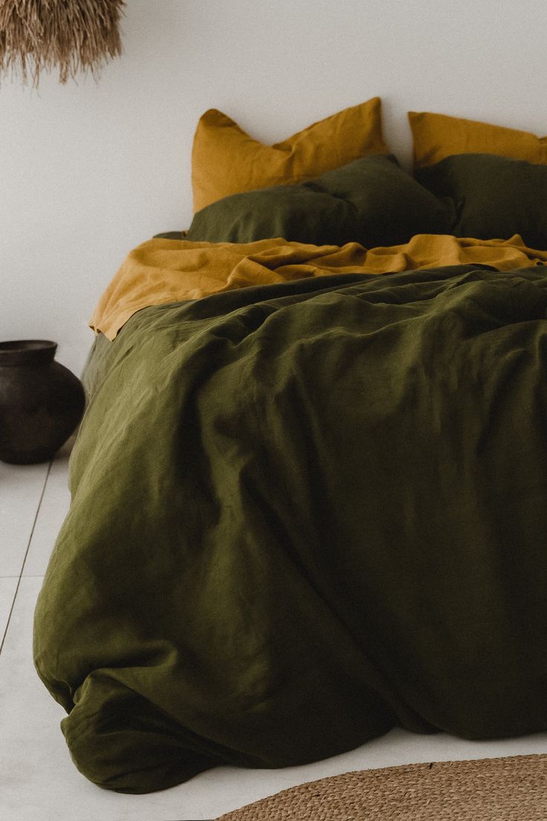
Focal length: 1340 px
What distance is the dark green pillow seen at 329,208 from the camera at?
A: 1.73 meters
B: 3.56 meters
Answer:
B
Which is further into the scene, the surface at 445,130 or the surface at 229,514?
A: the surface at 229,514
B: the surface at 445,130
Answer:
B
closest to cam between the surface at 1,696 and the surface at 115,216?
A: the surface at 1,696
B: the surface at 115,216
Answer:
A
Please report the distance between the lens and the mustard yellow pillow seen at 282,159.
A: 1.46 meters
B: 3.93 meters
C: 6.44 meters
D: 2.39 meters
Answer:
B
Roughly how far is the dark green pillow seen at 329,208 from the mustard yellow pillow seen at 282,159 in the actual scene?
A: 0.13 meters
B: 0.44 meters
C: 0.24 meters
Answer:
B
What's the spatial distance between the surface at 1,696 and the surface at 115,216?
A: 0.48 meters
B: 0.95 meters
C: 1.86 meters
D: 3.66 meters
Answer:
C
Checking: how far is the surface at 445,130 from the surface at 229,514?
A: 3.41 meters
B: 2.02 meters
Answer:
B
